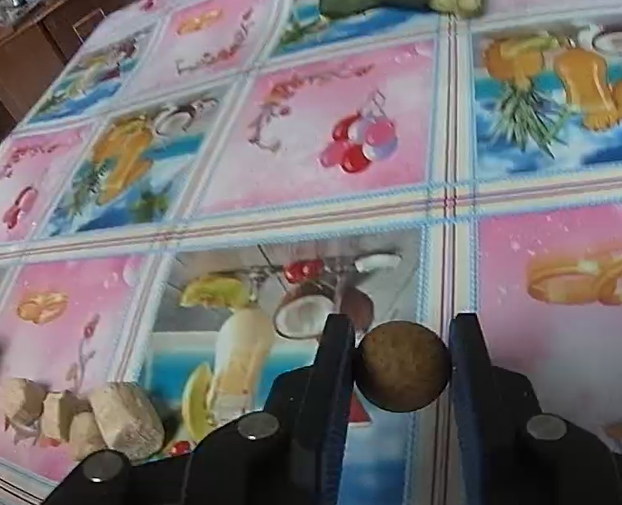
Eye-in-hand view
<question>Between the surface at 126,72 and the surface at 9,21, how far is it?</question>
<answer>52.6 inches.</answer>
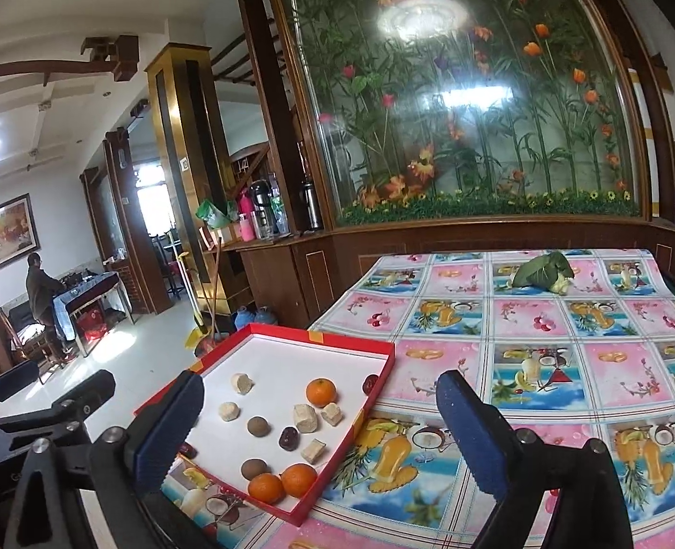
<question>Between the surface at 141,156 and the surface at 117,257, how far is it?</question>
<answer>68.5 inches.</answer>
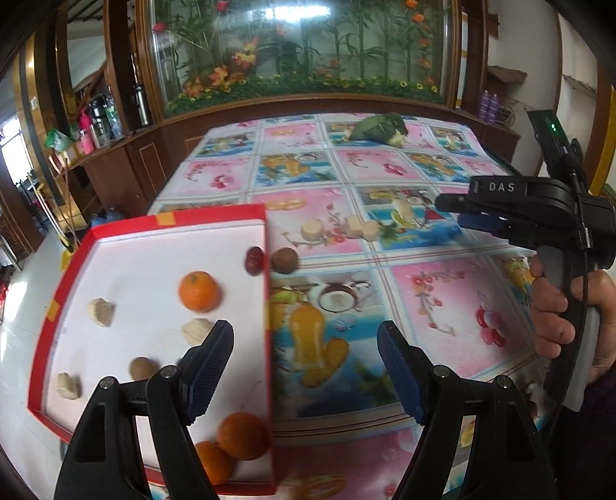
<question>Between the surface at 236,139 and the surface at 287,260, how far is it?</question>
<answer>16.8 inches.</answer>
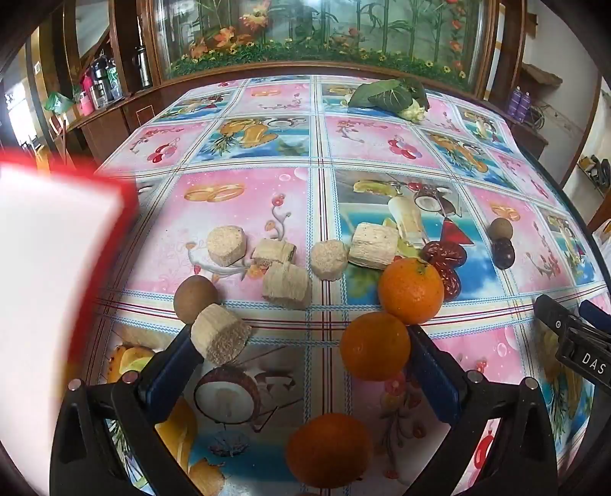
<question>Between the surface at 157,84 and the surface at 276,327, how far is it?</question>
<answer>57.9 inches.</answer>
